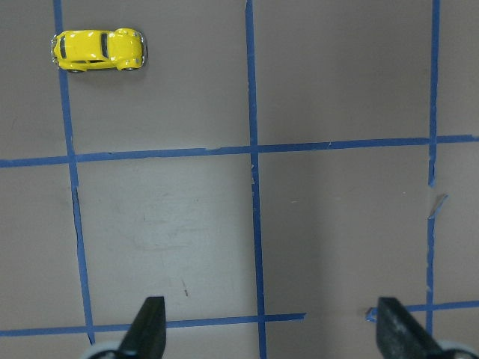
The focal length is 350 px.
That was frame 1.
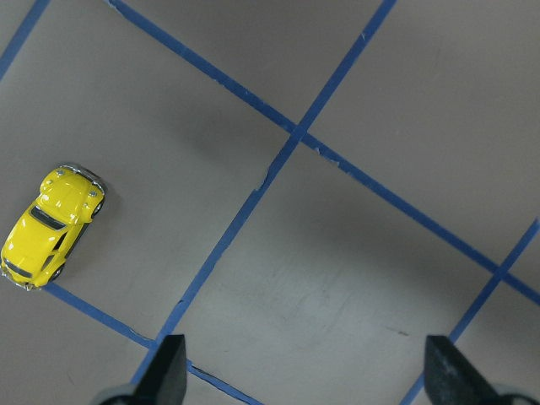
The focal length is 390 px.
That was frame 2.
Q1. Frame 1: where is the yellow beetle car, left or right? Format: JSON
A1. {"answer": "left"}

